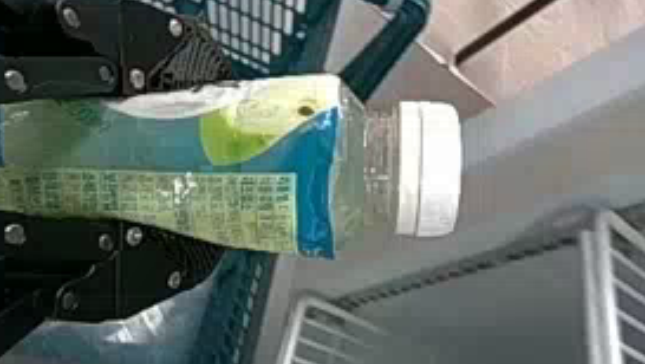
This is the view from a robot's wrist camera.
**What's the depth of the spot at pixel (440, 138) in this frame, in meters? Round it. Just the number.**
0.15

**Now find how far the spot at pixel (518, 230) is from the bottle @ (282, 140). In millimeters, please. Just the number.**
227

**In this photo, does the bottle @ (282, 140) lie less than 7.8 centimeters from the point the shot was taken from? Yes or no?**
no

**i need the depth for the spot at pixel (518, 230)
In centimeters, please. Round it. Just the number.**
32

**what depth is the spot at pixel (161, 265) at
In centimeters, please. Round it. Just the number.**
15

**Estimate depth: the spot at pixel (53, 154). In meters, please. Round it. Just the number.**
0.15

